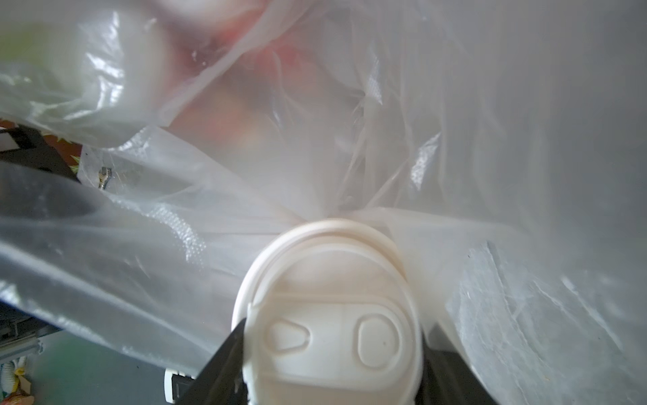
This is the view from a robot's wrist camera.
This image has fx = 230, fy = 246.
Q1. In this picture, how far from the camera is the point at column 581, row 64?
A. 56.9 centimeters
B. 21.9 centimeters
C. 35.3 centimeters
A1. B.

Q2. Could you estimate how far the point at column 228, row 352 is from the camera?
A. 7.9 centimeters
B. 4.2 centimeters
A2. A.

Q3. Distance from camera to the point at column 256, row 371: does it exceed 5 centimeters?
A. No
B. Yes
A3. B.

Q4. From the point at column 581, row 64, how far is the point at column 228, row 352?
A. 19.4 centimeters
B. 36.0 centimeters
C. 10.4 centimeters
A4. B.

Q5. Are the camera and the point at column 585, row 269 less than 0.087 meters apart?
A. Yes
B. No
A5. B.

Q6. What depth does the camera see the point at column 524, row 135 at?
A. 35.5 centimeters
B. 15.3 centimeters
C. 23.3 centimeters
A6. C.

